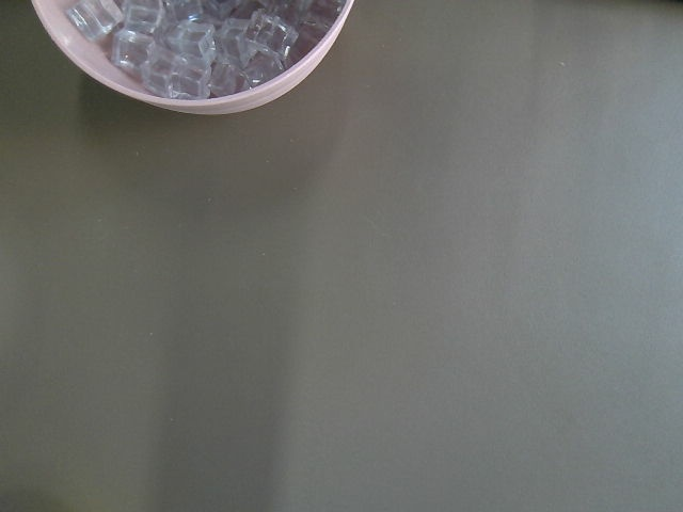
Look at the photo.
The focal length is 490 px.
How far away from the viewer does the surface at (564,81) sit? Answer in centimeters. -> Around 37.1cm.
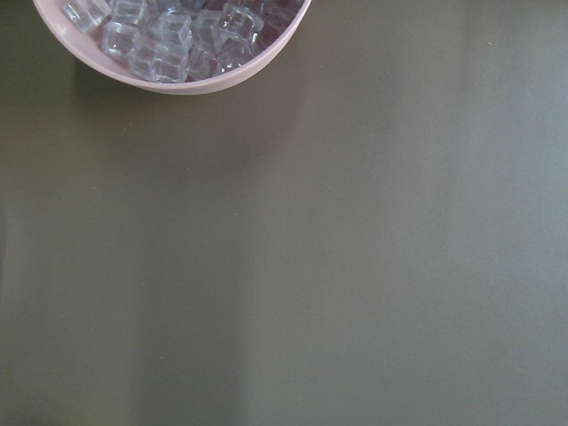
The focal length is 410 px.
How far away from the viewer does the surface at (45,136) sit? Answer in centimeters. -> Around 35.9cm.
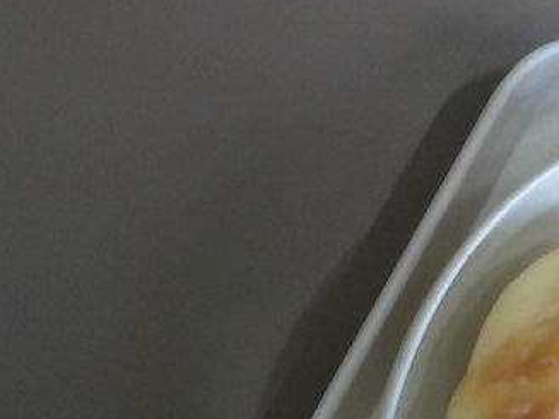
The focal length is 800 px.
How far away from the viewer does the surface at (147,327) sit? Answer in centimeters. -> Around 17.7cm.
